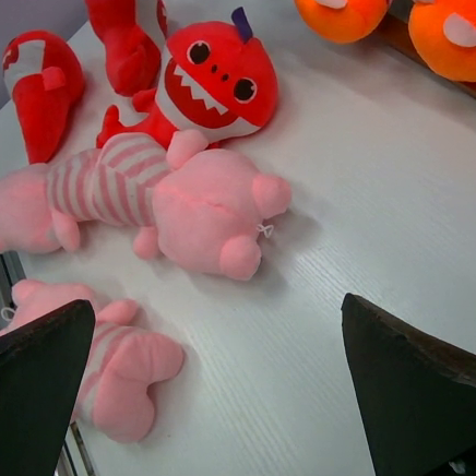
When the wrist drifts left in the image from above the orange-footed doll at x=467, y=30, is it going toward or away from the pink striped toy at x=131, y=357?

Toward.

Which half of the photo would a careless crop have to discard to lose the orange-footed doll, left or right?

Right.

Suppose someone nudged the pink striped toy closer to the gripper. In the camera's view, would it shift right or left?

Right.

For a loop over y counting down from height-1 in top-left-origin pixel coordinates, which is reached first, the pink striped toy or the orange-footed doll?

The pink striped toy.

